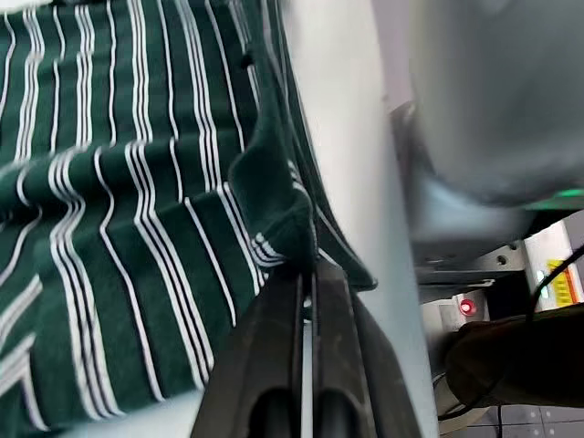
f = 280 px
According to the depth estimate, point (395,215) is 6.6 inches from the camera.
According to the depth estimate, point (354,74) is 7.9 inches from the camera.
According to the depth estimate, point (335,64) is 8.0 inches from the camera.
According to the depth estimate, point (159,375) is 4.8 inches from the camera.
